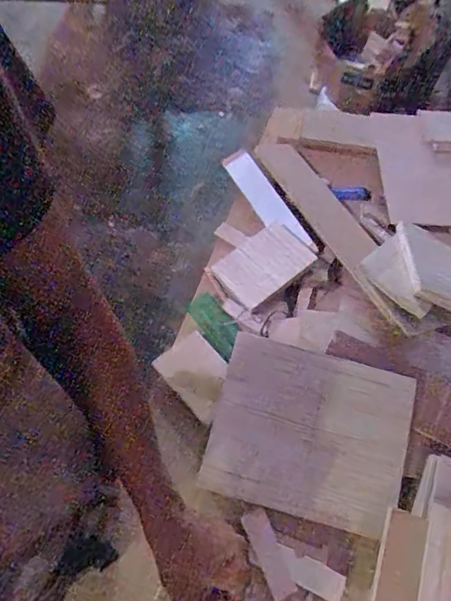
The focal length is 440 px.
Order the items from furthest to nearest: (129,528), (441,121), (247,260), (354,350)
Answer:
(441,121) > (247,260) > (354,350) > (129,528)

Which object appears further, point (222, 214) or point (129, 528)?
point (222, 214)

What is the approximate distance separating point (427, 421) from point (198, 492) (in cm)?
31.8

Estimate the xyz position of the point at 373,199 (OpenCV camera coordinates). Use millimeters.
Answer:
(268, -184, 800)

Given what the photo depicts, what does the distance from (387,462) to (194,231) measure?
1.529ft

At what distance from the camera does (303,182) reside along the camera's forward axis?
846 millimetres

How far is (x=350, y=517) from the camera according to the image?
21.00 inches

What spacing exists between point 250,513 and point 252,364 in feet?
0.597

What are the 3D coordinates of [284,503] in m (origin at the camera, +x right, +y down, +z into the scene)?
(0.073, 0.249, 0.539)

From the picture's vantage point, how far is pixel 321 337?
64.6 cm

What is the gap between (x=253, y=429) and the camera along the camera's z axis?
0.575 m

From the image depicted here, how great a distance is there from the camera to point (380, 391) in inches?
22.70

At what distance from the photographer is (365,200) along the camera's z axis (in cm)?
79.9

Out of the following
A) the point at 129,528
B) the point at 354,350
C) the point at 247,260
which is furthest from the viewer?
the point at 247,260

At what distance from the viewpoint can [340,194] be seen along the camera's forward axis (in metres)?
0.814

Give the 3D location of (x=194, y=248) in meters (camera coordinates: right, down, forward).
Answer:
(-0.052, -0.089, 0.750)

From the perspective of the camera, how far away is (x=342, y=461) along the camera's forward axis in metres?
0.556

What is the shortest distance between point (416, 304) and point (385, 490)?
9.86 inches

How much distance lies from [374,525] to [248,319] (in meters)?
0.314

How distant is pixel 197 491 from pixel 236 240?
15.69 inches

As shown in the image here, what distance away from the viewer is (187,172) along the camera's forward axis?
0.832 m

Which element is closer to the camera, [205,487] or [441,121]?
[205,487]

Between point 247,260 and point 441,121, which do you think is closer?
point 247,260
